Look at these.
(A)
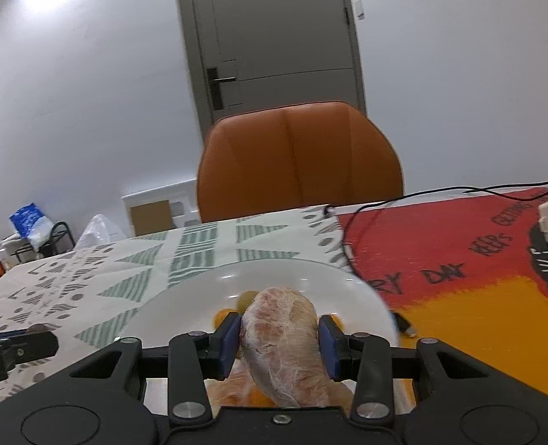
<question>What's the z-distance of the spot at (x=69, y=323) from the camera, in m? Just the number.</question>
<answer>0.29</answer>
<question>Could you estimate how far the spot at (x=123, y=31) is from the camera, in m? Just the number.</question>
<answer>1.33</answer>
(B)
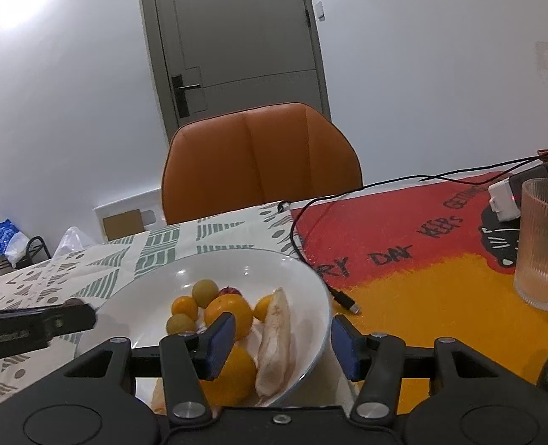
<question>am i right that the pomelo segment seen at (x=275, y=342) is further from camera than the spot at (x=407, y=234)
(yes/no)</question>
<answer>no</answer>
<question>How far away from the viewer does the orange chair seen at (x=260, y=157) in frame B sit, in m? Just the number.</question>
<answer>0.78</answer>
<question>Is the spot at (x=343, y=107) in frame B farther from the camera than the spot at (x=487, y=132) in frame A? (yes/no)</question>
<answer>yes</answer>
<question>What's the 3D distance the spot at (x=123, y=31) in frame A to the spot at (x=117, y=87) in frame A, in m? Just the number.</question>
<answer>0.33</answer>
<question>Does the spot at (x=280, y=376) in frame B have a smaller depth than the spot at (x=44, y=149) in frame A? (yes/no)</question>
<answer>yes</answer>
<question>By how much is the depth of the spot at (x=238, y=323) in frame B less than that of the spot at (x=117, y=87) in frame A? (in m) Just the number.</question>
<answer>1.23</answer>
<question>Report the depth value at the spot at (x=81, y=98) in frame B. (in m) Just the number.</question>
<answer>1.40</answer>
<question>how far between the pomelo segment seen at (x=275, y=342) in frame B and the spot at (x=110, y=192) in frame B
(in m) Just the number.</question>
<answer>1.74</answer>
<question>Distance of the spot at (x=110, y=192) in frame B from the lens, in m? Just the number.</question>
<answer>1.62</answer>
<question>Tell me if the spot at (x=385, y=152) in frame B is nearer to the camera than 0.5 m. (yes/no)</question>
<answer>no</answer>
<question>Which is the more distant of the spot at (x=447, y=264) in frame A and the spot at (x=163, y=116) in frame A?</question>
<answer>spot at (x=163, y=116) in frame A</answer>
